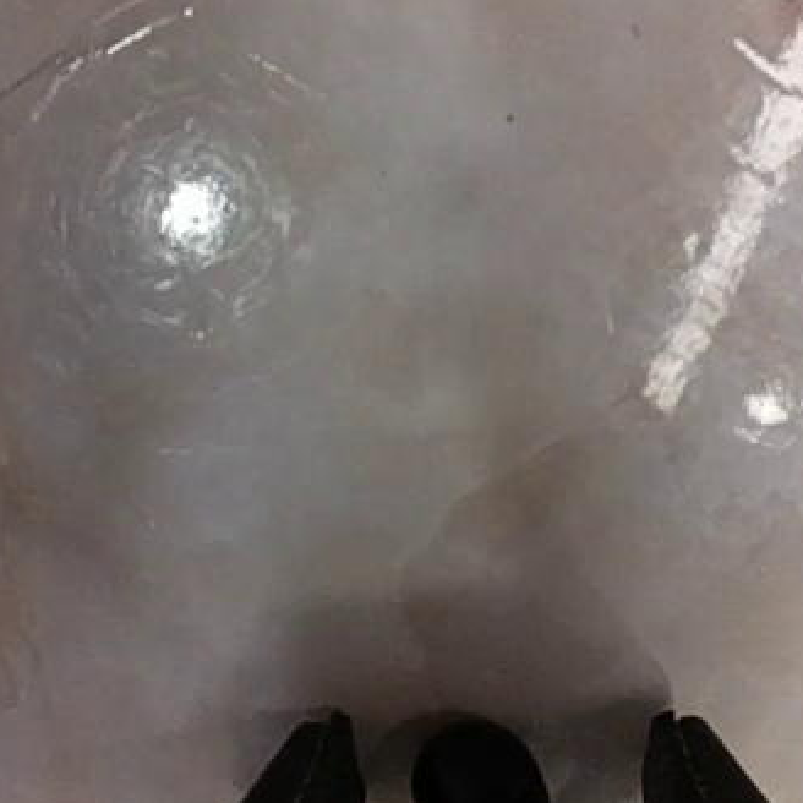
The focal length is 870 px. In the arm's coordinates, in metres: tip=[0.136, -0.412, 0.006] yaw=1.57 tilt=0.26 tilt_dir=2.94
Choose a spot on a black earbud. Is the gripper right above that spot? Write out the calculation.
Black earbud: at (483, 794)
Spot straight below the gripper: (500, 757)
Offset right in the picture ≈ -0.002 m
Offset up in the picture ≈ -0.004 m
Picture right, in the arm's axes = (cos(yaw), sin(yaw)) = (cos(1.57), sin(1.57)) = (0.001, 1.000)
Picture up, in the arm's axes = (-sin(yaw), cos(yaw)) = (-1.000, 0.001)
Move = offset right × picture right + offset up × picture up = -0.002 × (0.001, 1.000) + (-0.004) × (-1.000, 0.001) = (0.004, -0.002) m
Goal = tip + move = (0.136, -0.412) + (0.004, -0.002) = (0.140, -0.414) m
Distance to move = √(0.004² + (-0.002)²) = 0.004 m
Lined up (within 0.02 m)? 0.004 < 0.02, so yes
